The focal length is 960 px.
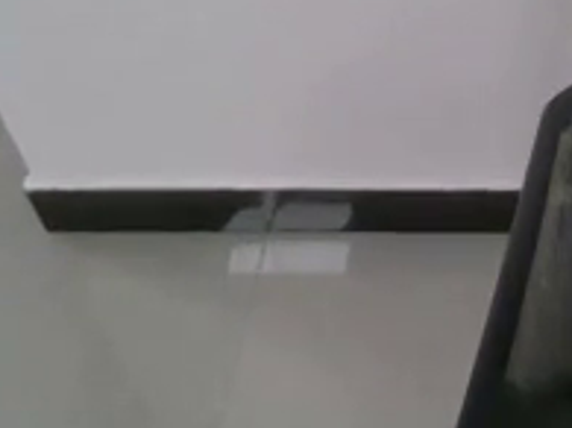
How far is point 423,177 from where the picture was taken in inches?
41.86

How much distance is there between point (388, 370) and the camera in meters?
1.011

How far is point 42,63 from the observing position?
101.9cm

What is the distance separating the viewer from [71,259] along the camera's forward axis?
1.185 metres

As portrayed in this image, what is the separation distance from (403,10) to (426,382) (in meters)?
0.380

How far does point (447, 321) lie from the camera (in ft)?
3.412

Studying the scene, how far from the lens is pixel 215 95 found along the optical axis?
3.341 feet

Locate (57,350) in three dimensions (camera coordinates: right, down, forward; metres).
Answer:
(-0.230, 0.141, 1.102)

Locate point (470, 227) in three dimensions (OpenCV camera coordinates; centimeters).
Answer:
(21.3, 1.7, 110.4)

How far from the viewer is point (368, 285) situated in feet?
3.566

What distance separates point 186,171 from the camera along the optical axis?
3.636 feet

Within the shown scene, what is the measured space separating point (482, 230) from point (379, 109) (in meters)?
0.209

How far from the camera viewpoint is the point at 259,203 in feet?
3.697

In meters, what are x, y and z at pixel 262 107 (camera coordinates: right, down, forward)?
(-0.021, -0.111, 1.019)

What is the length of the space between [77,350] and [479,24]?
0.545m

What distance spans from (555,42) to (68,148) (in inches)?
20.98

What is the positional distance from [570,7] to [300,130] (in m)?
0.319
